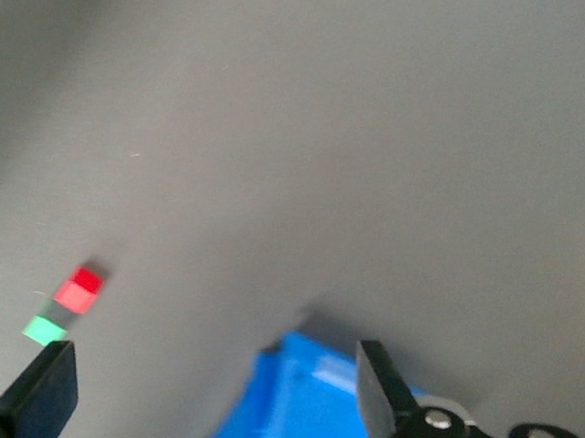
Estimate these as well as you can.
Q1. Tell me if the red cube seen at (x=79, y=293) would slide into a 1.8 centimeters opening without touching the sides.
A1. No

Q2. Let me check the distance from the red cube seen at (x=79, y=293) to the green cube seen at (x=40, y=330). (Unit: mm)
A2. They're about 79 millimeters apart.

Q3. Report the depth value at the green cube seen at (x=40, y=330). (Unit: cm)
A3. The depth is 62.0 centimeters.

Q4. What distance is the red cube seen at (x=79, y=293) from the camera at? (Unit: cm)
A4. The depth is 60.2 centimeters.

